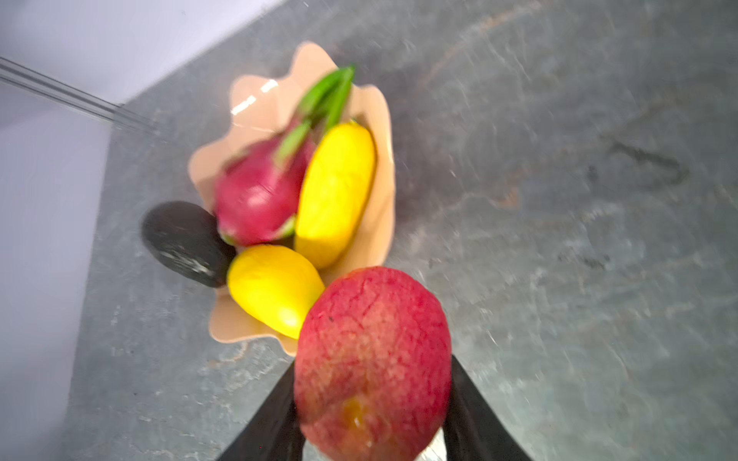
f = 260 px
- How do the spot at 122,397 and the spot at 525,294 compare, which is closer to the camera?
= spot at 525,294
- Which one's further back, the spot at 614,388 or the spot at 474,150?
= spot at 474,150
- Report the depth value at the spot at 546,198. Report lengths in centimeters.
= 18.9
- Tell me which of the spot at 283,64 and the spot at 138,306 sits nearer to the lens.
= spot at 283,64
